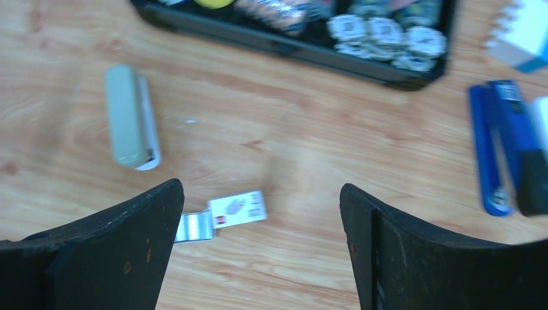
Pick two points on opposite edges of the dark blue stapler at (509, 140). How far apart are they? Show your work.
Actual span ≈ 13.6 cm
Endpoints: (502, 80), (517, 209)
Span in the image = √((517 - 502)² + (209 - 80)²) = 130 px
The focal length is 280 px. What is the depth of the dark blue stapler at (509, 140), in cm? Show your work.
Distance = focal length · actual span / span in the image = 280 · 13.6 / 130 = 29.3 cm
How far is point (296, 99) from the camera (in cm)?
31.7
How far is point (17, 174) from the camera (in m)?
0.296
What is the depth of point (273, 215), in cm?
30.4
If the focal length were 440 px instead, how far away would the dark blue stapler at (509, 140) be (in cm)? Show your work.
Distance = focal length · actual span / span in the image = 440 · 13.6 / 130 = 46.0 cm
